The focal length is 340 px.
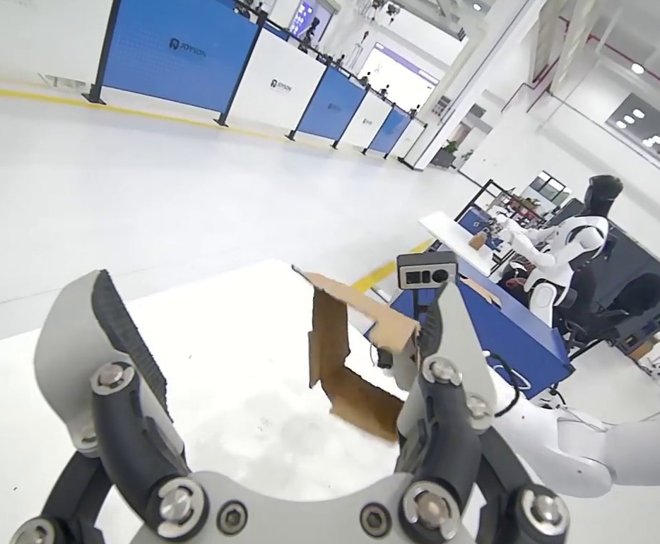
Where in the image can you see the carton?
(329, 341)

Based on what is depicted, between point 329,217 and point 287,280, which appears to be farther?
point 329,217

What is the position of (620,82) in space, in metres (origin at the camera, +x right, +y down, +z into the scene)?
(4.880, -3.185, 5.750)

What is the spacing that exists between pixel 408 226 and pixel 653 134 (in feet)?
15.844

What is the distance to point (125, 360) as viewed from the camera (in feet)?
0.260

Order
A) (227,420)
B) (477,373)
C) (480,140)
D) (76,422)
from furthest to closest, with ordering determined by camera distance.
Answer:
(480,140) > (227,420) > (477,373) > (76,422)

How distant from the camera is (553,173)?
6.456 metres

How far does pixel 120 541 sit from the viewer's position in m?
0.325

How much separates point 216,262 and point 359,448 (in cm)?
152.7

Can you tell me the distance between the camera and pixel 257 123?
4.311 meters

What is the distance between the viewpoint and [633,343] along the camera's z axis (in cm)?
523.8

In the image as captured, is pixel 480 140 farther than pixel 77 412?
Yes

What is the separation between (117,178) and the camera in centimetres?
196.5

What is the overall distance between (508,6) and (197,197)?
17.209ft

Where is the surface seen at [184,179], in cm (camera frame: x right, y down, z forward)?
(-105.5, -67.1, 237.8)

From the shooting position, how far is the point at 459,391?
87mm

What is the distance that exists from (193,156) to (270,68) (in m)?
1.621

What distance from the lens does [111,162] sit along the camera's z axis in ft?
6.701
